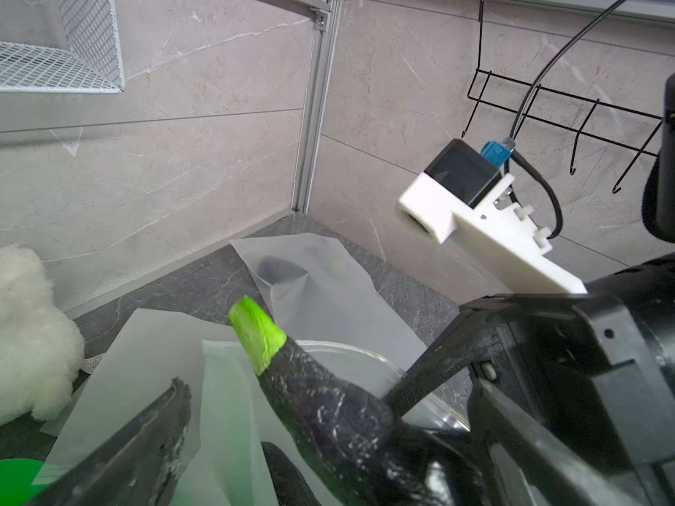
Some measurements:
point (52,16) distance to camera ... 25.9 cm
proximity winner point (641,167) vs point (575,425) ... point (575,425)
measured distance point (641,167) to point (52,16) ... 74.5 cm
Euclidean distance point (39,97) to point (333,438) ... 42.4 cm
point (162,146) or point (39,97) farther away ... point (162,146)
point (514,39) camera distance ... 43.7 cm
point (333,438) camera range ... 9.6 cm
